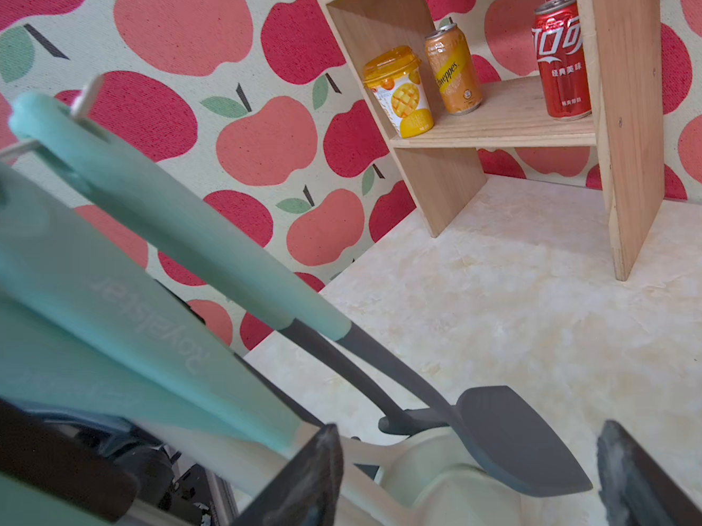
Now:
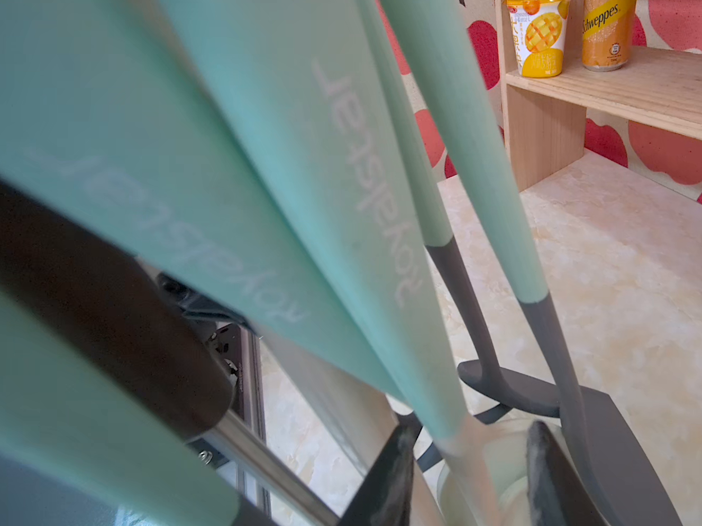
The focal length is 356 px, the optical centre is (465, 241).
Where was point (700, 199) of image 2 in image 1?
[587, 184]
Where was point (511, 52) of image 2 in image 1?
[387, 122]
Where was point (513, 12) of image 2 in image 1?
[375, 91]
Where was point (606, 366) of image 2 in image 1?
[543, 354]
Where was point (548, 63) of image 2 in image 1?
[419, 121]
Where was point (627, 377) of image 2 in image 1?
[562, 355]
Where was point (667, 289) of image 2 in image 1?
[577, 269]
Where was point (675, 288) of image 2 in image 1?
[583, 265]
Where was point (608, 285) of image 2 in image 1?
[530, 284]
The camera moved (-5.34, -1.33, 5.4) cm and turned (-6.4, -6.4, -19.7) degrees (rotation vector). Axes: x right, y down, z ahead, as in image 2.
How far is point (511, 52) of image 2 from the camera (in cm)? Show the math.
In image 1: (387, 122)
Lens distortion: small, but non-square pixels can throw off triangulation
Depth by eye: about 53.6 cm
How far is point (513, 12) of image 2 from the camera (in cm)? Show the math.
In image 1: (375, 91)
Lens distortion: small, but non-square pixels can throw off triangulation
Depth by eye: about 47.6 cm
